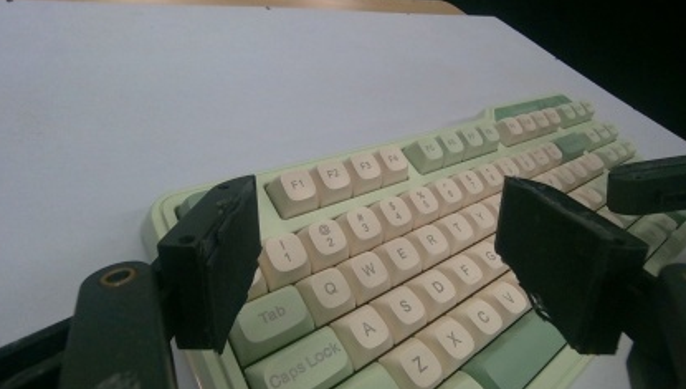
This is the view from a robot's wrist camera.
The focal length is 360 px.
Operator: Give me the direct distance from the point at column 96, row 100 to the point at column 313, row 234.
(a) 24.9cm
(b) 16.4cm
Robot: b
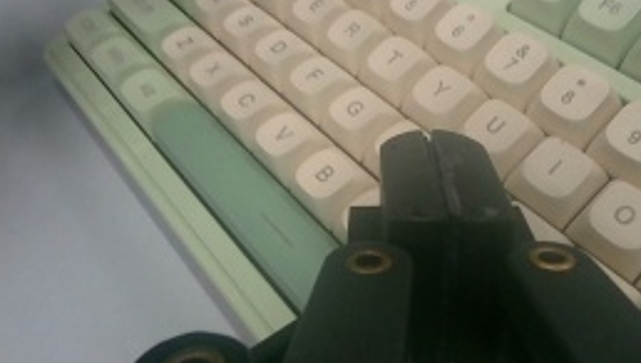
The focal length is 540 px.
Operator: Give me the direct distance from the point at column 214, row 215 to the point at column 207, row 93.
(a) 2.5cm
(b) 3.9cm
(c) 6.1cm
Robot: b
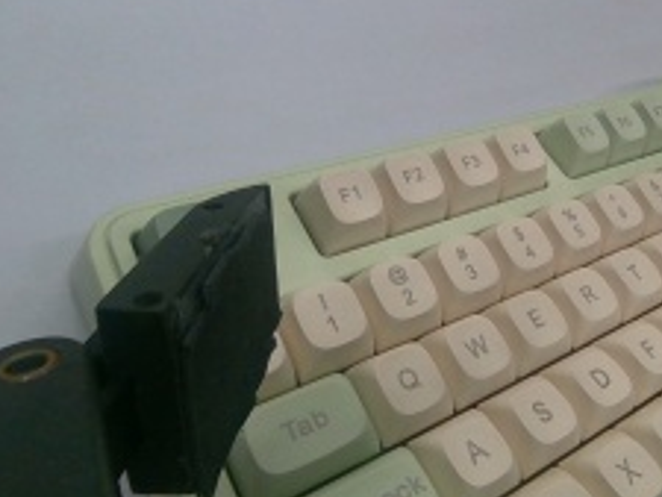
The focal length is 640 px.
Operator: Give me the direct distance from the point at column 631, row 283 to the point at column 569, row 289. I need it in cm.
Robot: 2.0cm
